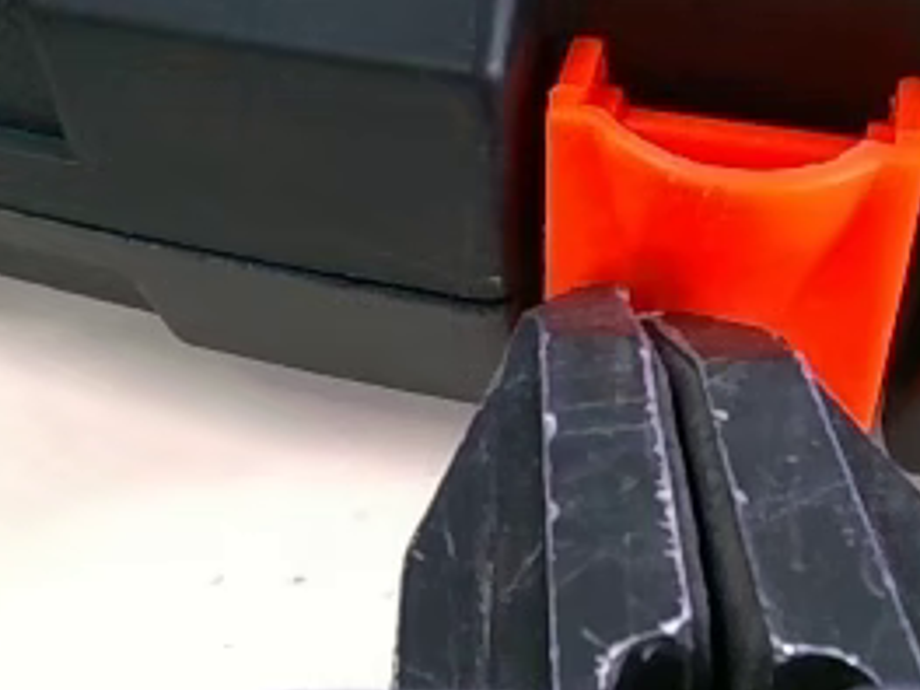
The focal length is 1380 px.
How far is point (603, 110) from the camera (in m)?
0.104
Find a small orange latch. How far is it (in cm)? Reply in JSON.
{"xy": [718, 187], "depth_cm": 10.0}
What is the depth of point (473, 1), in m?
0.102
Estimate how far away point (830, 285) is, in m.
0.106
